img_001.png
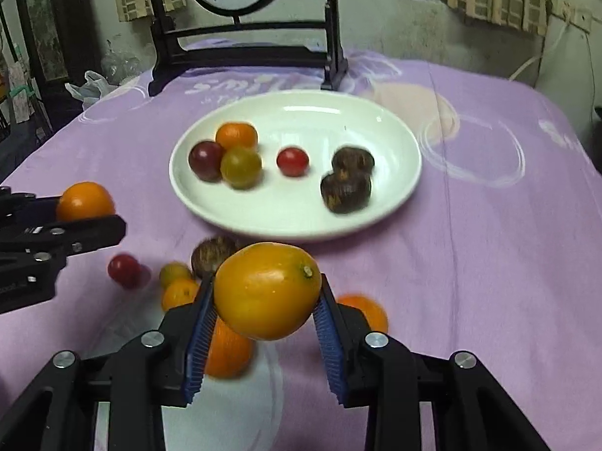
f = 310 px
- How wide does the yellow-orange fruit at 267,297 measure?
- About 0.037 meters
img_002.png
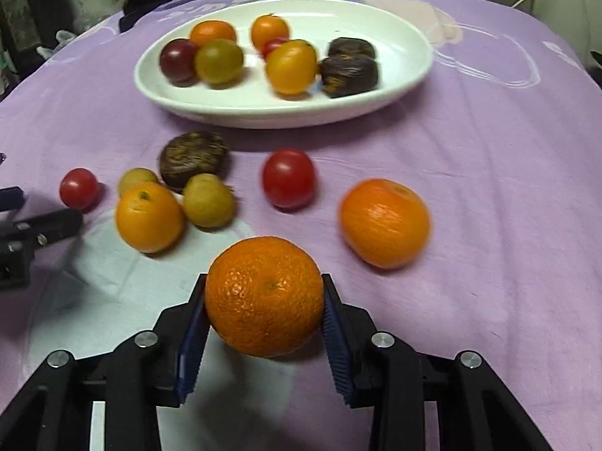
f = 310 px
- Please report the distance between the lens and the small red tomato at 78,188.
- About 0.168 meters
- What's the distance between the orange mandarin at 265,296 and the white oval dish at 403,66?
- About 0.219 meters
